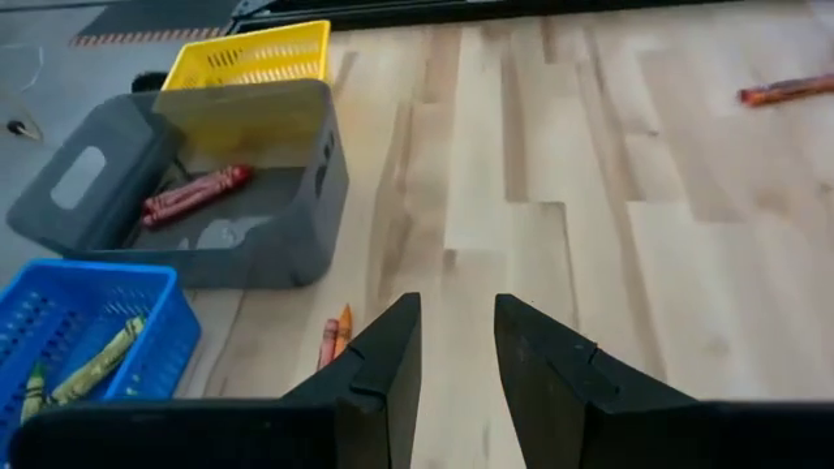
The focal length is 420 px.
<question>Lateral offset, tool tip to the grey bin at pixel column 253, row 241 (cm)?</question>
<answer>left 11.0</answer>
<question>teleop check: sideways distance from claw to the orange crayon at pixel column 345, row 319 (cm)?</question>
<answer>left 5.9</answer>
<question>Is the tool tip left of the yellow bin at pixel column 279, row 54? True or false?</question>
<answer>False.</answer>
